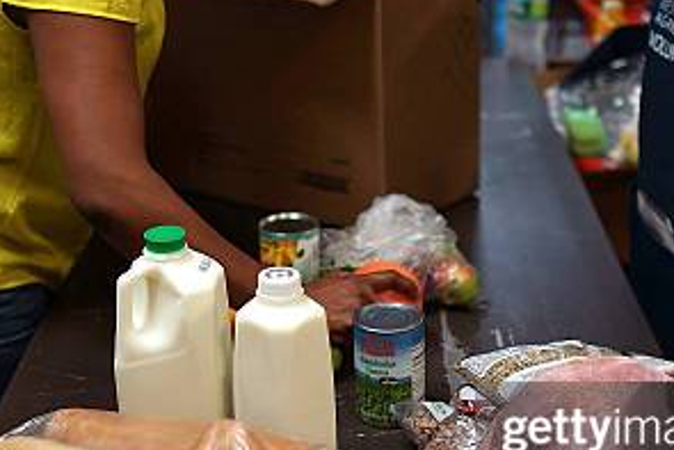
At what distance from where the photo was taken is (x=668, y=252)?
1.91 m

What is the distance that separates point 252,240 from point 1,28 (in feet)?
1.86

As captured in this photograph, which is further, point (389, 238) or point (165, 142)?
point (165, 142)

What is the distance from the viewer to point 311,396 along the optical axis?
4.26 feet

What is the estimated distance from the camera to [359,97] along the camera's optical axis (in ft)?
6.27

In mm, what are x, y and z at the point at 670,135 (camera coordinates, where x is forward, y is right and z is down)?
(1848, 469, -125)

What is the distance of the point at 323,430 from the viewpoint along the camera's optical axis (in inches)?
52.1

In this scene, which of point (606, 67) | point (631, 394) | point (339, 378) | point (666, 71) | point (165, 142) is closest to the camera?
point (631, 394)

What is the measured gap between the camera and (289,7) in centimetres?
192

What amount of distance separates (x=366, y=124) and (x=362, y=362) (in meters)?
0.58

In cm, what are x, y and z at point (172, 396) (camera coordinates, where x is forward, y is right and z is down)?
(132, -17, 17)

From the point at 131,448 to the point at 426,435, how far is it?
0.33 metres

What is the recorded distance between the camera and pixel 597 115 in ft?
9.66

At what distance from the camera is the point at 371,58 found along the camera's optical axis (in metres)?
1.87

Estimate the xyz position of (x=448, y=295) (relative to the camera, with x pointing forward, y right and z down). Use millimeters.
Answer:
(1723, 147, 93)

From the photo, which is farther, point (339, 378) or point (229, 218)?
point (229, 218)

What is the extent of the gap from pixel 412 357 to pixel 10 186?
63 centimetres

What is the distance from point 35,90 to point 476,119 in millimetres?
774

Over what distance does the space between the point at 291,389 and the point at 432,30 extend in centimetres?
84

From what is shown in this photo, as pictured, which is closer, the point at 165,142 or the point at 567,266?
the point at 567,266

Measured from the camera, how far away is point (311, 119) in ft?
6.52

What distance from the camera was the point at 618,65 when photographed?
302 centimetres

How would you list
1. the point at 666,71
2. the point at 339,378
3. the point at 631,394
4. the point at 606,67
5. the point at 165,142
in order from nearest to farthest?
the point at 631,394
the point at 339,378
the point at 666,71
the point at 165,142
the point at 606,67
